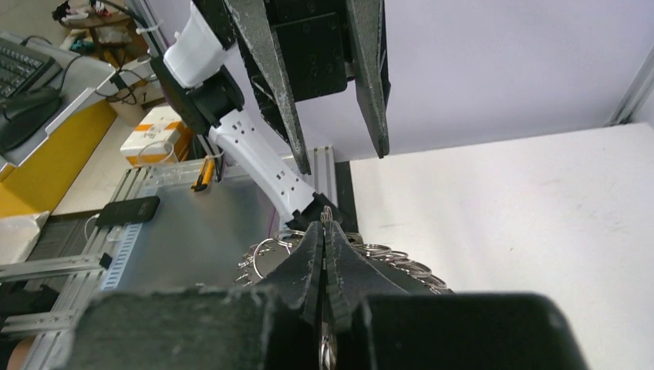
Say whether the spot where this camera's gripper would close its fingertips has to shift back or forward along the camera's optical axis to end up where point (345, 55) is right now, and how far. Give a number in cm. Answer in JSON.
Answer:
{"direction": "forward", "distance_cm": 6.3}

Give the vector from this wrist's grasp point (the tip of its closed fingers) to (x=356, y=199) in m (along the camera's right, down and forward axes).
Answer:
(0.065, 0.008, 0.586)

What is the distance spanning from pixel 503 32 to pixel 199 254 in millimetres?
762

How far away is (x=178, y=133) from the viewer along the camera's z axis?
1269 mm

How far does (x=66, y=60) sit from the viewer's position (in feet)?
1.598

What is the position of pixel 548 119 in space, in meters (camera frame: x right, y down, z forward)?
(0.537, -0.167, 0.801)

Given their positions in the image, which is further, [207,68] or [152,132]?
[152,132]

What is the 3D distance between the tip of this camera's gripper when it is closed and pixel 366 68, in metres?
0.084

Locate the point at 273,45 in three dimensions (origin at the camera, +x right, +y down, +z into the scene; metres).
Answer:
(-0.028, -0.073, 0.172)

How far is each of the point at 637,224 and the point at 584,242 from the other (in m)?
0.108

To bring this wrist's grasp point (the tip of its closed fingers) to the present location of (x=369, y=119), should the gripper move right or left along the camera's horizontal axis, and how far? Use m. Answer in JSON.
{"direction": "right", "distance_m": 0.023}

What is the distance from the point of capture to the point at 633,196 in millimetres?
640

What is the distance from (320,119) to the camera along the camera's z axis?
32.00 inches

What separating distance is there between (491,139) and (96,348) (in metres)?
0.933

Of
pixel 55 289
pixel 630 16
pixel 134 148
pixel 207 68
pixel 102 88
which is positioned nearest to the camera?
pixel 207 68

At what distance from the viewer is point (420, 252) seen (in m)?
0.623

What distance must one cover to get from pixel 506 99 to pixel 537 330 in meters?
0.855

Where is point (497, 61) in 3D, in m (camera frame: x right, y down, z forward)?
(0.357, -0.265, 0.693)

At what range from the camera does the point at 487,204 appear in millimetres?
676

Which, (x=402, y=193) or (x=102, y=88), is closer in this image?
(x=102, y=88)

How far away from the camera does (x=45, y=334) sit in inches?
24.39

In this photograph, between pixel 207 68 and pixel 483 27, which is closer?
pixel 207 68

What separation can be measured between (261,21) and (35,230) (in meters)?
2.417

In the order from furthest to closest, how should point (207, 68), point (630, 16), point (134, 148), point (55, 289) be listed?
point (134, 148) > point (55, 289) > point (630, 16) > point (207, 68)

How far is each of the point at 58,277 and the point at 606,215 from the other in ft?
3.677

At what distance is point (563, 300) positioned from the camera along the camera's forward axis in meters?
0.530

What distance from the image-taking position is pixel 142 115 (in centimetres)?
254.1
